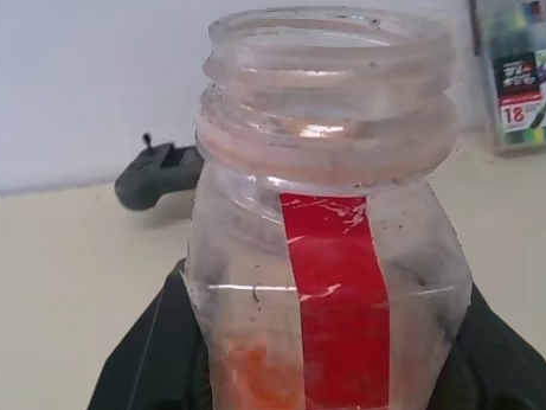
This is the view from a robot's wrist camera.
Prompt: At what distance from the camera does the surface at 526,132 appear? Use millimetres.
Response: 446 millimetres

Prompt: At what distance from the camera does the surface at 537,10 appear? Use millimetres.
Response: 451 millimetres

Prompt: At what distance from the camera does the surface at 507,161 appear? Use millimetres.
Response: 452 millimetres

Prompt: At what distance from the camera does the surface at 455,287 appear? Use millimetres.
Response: 63 millimetres

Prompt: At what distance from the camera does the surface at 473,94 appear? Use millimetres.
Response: 497 millimetres

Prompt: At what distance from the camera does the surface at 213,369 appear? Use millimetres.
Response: 67 millimetres

